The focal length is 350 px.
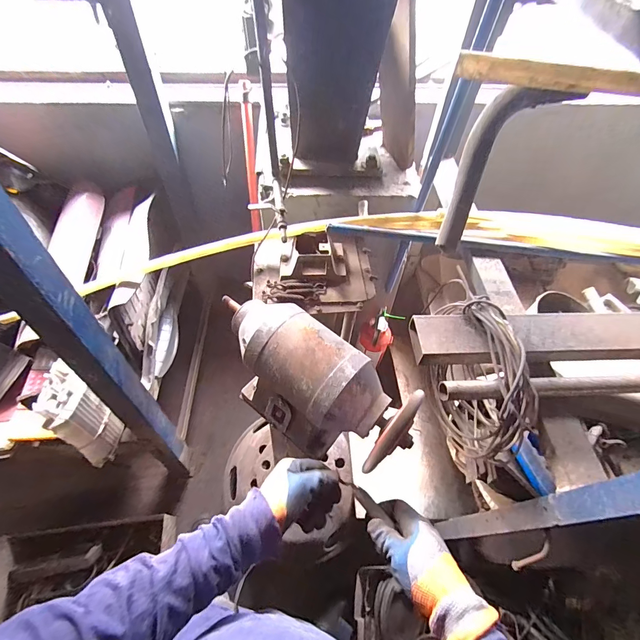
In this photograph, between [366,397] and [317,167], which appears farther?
[317,167]

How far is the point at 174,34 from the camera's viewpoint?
45.33 inches

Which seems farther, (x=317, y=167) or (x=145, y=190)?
(x=145, y=190)

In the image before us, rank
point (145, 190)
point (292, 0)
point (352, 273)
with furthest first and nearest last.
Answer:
point (145, 190)
point (352, 273)
point (292, 0)

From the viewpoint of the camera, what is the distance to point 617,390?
714 mm

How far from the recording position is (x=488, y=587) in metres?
1.254

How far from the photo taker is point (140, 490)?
1.533 meters

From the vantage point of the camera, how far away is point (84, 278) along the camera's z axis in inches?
48.84

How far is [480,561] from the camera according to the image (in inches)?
50.22

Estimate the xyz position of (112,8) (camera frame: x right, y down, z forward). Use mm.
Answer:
(-594, -893, 1010)

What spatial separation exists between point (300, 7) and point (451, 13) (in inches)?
24.62

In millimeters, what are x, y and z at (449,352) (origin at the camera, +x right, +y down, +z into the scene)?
(270, 68, 733)

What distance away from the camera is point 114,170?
1.356 meters

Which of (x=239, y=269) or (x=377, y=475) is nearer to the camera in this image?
(x=377, y=475)

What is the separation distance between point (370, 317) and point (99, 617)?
1205 mm

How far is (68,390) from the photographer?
0.936 m

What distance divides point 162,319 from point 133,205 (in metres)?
0.455

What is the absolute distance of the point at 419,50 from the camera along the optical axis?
108.3 cm

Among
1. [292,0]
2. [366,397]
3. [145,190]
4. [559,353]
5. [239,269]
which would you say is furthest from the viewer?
[239,269]

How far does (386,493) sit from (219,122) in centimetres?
159.5

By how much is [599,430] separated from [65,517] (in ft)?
6.701

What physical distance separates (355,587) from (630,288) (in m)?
1.620

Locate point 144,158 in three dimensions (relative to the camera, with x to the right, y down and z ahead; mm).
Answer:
(-674, -620, 1349)
